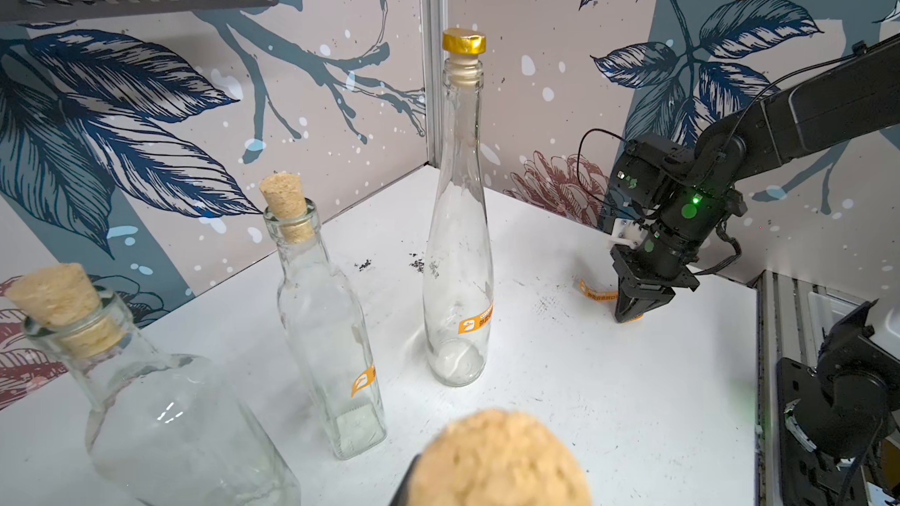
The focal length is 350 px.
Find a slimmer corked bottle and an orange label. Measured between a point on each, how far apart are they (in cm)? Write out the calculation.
Slimmer corked bottle: pixel (317, 301), depth ≈ 24.1 cm
Orange label: pixel (474, 323), depth ≈ 35.6 cm
Difference across the image ≈ 10.8 cm
Depth difference = 35.6 − 24.1 = 11.5 cm
Total distance = √(difference across the image² + depth difference²) = √(10.8² + 11.5²) = 15.8 cm
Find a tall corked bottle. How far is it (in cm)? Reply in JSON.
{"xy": [179, 442], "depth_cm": 18.8}
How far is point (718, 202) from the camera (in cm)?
37.0
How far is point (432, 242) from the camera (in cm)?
32.4
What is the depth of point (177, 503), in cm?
20.0
